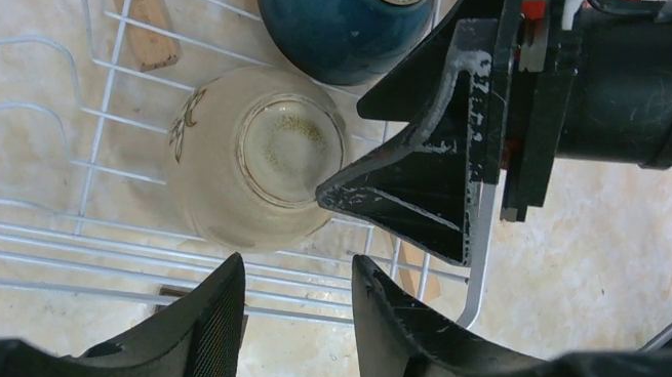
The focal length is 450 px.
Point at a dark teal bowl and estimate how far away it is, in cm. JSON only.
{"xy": [347, 11], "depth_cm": 25.3}
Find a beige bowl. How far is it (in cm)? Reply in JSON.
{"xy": [257, 137], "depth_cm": 22.4}
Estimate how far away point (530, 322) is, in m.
0.419
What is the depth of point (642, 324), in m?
0.483
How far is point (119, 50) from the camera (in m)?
0.279
